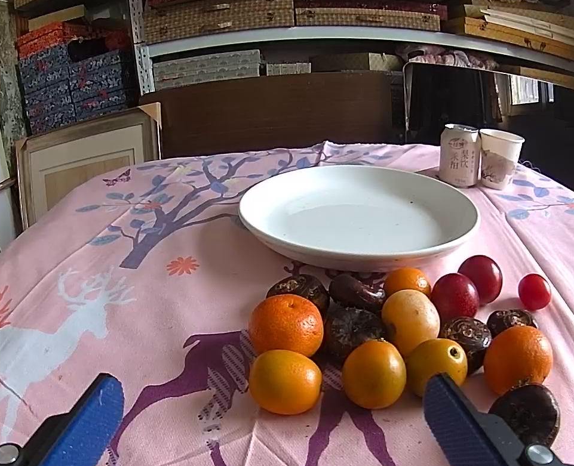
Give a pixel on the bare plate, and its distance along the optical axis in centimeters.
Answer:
(359, 217), 40.6 centimeters

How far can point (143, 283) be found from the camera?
316mm

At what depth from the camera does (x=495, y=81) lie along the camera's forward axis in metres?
1.081

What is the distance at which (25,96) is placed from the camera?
1.218 m

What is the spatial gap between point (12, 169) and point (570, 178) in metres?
2.310

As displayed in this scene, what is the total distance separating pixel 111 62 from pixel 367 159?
3.748 feet

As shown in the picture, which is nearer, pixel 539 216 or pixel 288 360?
pixel 288 360

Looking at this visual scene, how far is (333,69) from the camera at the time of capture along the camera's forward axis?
130.4cm

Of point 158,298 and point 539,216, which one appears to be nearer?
point 158,298

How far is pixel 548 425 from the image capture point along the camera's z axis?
13.0 cm

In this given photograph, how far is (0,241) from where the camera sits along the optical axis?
1.155 m

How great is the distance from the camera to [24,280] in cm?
31.9

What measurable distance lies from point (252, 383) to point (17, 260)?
359mm

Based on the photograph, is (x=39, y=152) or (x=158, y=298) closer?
(x=158, y=298)

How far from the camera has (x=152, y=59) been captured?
119.3 cm

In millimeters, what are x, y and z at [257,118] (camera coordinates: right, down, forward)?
(-100, -400, 1235)

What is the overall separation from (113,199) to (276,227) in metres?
0.312

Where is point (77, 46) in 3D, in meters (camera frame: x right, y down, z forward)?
(-0.866, -0.822, 1.232)
